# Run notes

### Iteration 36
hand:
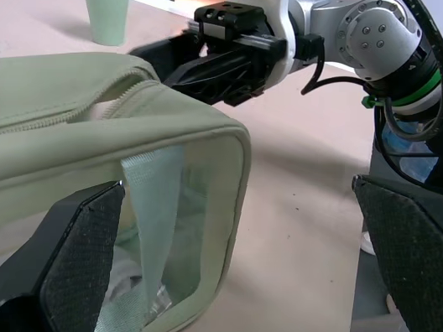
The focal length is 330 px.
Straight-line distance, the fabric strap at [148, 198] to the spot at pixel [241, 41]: 12.8 centimetres.
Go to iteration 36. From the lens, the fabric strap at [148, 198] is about 13.8 centimetres away.
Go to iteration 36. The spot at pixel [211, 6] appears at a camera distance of 22.7 centimetres.

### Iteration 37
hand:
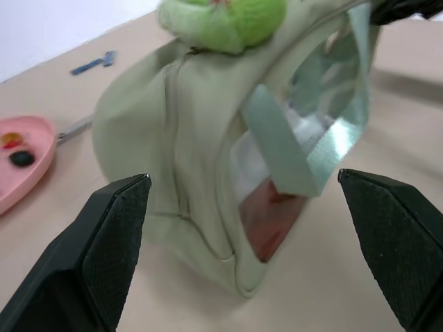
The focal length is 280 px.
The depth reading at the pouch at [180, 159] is 14.2 centimetres.
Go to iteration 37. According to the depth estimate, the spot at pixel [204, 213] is 15.1 centimetres from the camera.
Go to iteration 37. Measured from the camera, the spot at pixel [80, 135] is 37.3 centimetres away.
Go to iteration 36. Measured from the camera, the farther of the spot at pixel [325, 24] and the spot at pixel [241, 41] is the spot at pixel [325, 24].
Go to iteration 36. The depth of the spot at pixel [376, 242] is 9.1 centimetres.
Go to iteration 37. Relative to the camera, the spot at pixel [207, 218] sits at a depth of 15.2 centimetres.
